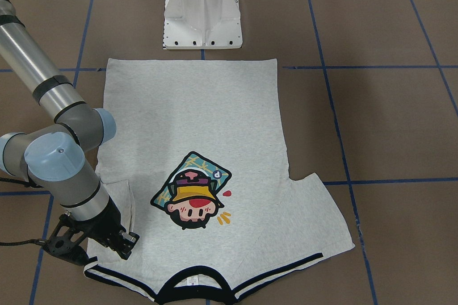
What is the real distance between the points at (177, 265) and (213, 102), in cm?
47.5
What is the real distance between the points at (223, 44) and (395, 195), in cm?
69.2
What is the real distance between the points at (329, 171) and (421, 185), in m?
0.258
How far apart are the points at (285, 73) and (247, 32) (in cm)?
20.1
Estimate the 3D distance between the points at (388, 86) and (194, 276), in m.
0.837
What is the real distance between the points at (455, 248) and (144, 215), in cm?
80.1
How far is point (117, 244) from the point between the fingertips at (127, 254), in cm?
7.5
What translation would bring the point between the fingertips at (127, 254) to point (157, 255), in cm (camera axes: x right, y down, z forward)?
5.6, 2.2, 5.8
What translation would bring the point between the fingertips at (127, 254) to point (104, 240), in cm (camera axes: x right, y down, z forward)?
-2.5, -5.2, -6.6
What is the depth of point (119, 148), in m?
0.868
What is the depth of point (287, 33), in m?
1.075
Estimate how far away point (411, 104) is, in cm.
97.5
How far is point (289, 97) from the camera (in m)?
0.968
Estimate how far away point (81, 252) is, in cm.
52.2
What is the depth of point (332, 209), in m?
0.817
